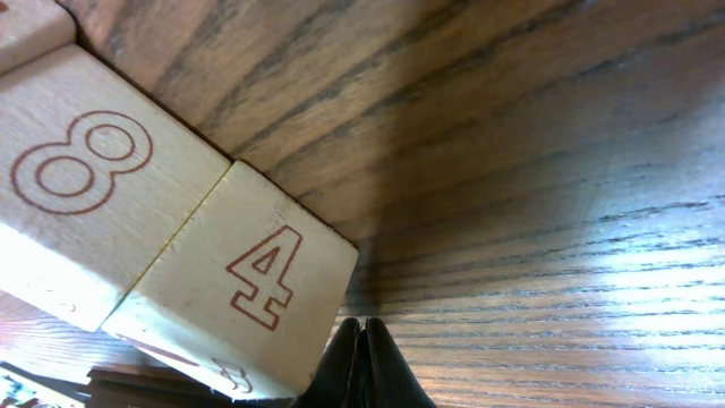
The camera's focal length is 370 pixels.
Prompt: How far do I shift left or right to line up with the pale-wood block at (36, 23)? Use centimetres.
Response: 4.6 centimetres left.

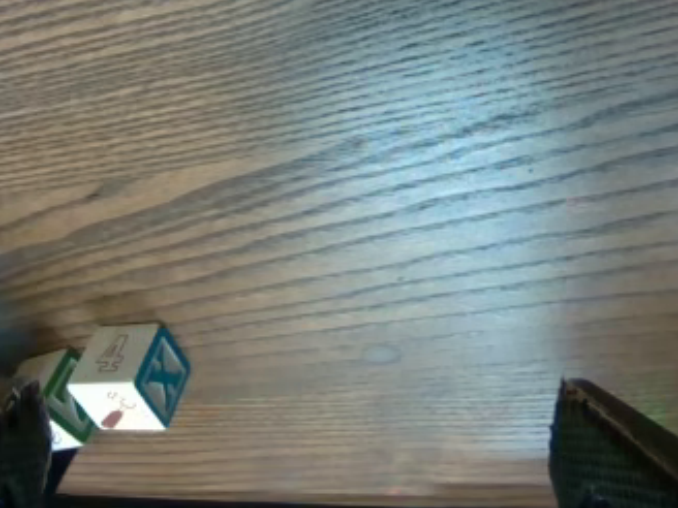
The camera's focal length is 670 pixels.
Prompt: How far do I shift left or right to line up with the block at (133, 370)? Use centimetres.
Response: 6.0 centimetres left.

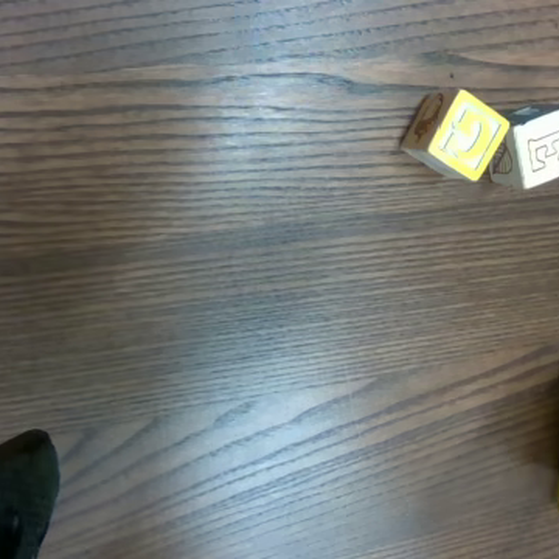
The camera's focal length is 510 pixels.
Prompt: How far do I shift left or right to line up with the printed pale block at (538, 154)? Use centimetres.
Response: 10.4 centimetres right.

